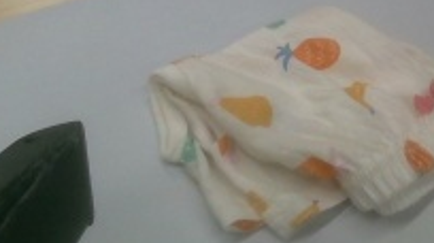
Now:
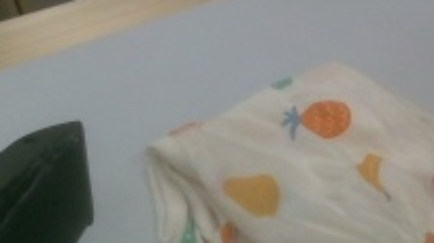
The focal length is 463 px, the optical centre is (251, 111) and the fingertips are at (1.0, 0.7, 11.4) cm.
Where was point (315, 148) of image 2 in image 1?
[307, 77]
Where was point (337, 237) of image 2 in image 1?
[324, 141]
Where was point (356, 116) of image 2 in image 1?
[345, 50]
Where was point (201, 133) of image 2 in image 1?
[200, 62]
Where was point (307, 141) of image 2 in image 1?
[299, 71]
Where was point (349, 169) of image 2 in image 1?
[337, 90]
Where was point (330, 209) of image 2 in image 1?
[319, 122]
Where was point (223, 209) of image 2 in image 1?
[221, 122]
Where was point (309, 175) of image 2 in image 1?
[300, 98]
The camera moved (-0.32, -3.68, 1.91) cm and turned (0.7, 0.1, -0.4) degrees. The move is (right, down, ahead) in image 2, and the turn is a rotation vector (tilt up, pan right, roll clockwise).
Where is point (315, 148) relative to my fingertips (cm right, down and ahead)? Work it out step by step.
Same point in image 1: (307, 77)
Lens distortion: small
Without the rotation = (307, 77) rotated by (-0.7, -0.1, 0.4) degrees = (306, 83)
Parallax in y = 83 - 148 = -65 px
Pixels from centre = 83 - 111 = -28 px
Depth = (focal length * move down - pixels from centre * move ahead) / parallax = (463 * (-3.68) - (-28) * 1.91) / (-65) = (-1703.84 - (-53.48)) / (-65) = -1650.36 / (-65) = 25.4 cm
Right of the camera = (x - centre x) * depth / focal length = (315 - 251) * 25.4 / 463 = 3.5 cm
Down from the camera = (y - centre y) * depth / focal length = (148 - 111) * 25.4 / 463 = 2.0 cm
Offset = (right, down, depth) - fingertips = (3.5, 2.0, 25.4) - (1.0, 0.7, 11.4) = (2.5, 1.3, 14.0) cm
Between the fingers? no
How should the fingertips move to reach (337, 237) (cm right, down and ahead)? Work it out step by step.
Same point in image 1: (324, 141)
Lens distortion: small
Without the rotation = (324, 141) rotated by (-0.7, -0.1, 0.4) degrees = (323, 147)
Parallax in y = 147 - 237 = -90 px
Pixels from centre = 147 - 111 = 36 px
Depth = (focal length * move down - pixels from centre * move ahead) / parallax = (463 * (-3.68) - 36 * 1.91) / (-90) = (-1703.84 - 68.76) / (-90) = -1772.6 / (-90) = 19.7 cm
Right of the camera = (x - centre x) * depth / focal length = (337 - 251) * 19.7 / 463 = 3.7 cm
Down from the camera = (y - centre y) * depth / focal length = (237 - 111) * 19.7 / 463 = 5.4 cm
Offset = (right, down, depth) - fingertips = (3.7, 5.4, 19.7) - (1.0, 0.7, 11.4) = (2.7, 4.7, 8.3) cm
Between the fingers? no
